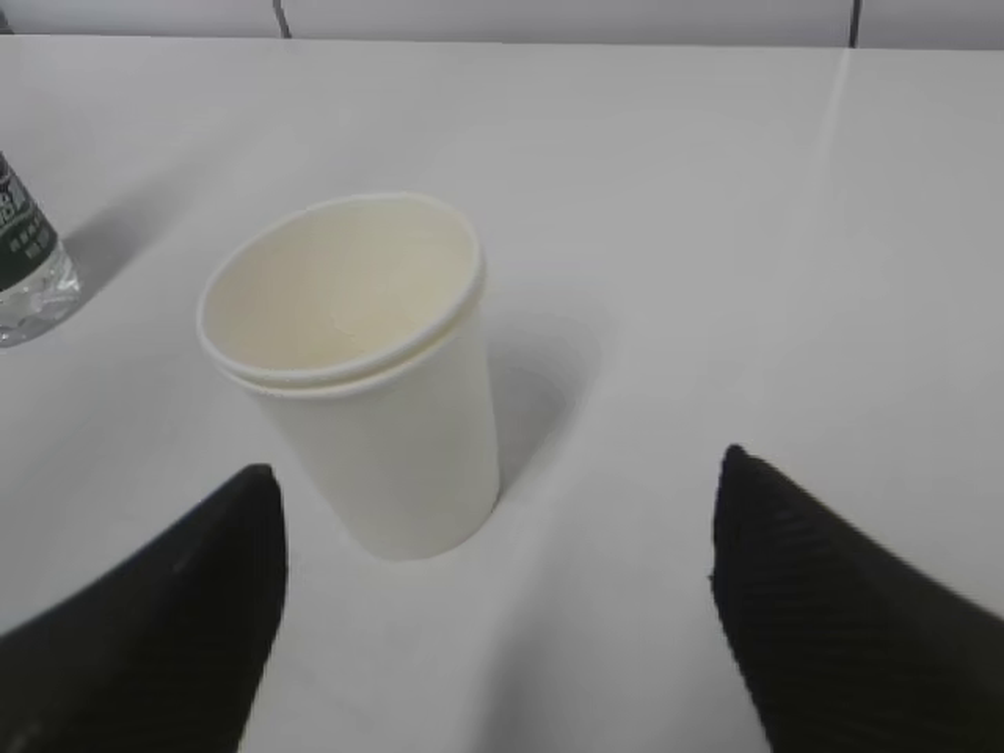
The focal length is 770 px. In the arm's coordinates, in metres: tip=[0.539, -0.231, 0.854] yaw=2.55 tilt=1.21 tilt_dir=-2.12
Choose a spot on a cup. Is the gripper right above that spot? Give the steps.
Cup: pixel (369, 377)
Spot straight below the gripper: (541, 724)
Offset right in the picture ≈ -0.030 m
Offset up in the picture ≈ 0.048 m
Picture right, in the arm's axes = (cos(yaw), sin(yaw)) = (cos(2.55), sin(2.55)) = (-0.830, 0.558)
Picture up, in the arm's axes = (-sin(yaw), cos(yaw)) = (-0.558, -0.830)
Move = offset right × picture right + offset up × picture up = -0.030 × (-0.830, 0.558) + 0.048 × (-0.558, -0.830) = (-0.002, -0.057) m
New position = tip + move = (0.539, -0.231) + (-0.002, -0.057) = (0.537, -0.288) m
Length of the move = √((-0.002)² + (-0.057)²) = 0.057 m
Lined up (within 0.02 m)? 0.057 ≥ 0.02, so no
